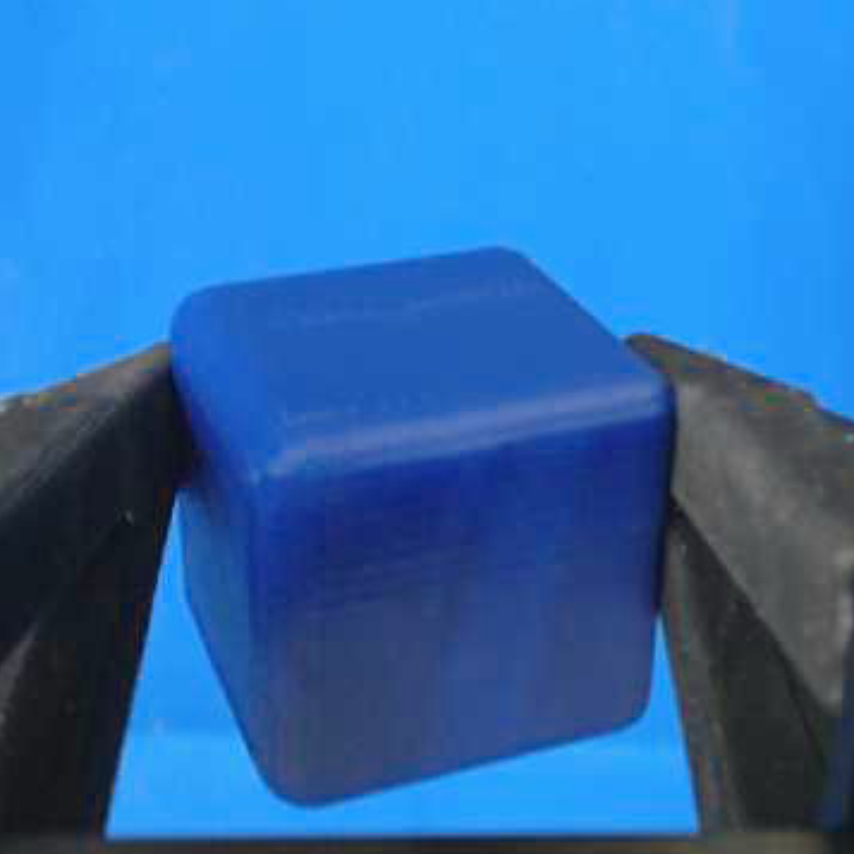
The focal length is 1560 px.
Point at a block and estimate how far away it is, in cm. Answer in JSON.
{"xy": [417, 520], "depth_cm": 12.5}
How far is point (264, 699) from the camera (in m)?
0.13
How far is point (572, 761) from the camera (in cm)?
33.7
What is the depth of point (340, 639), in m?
0.13
